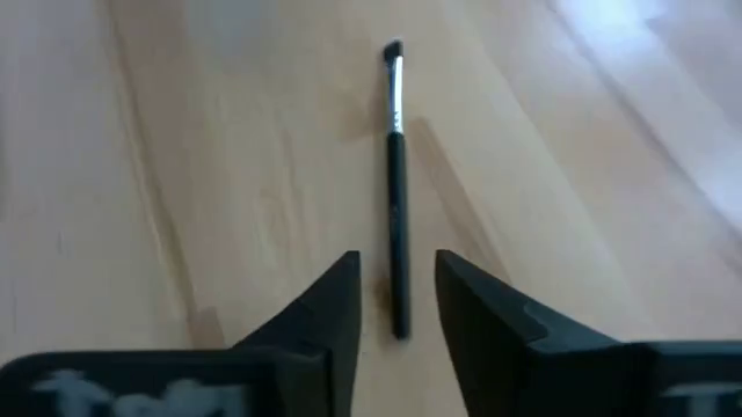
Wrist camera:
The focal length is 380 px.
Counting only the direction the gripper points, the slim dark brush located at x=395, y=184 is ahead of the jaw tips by 5.8 cm.
